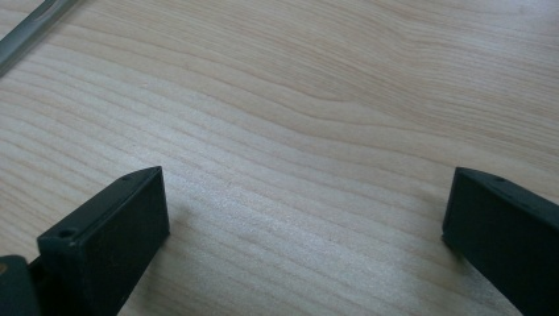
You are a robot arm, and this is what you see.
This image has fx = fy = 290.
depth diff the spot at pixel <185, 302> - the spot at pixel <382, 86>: -3 cm
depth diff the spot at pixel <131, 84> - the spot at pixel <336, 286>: 4 cm
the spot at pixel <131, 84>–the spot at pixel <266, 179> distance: 8 cm
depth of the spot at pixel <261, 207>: 10 cm
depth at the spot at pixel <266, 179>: 11 cm
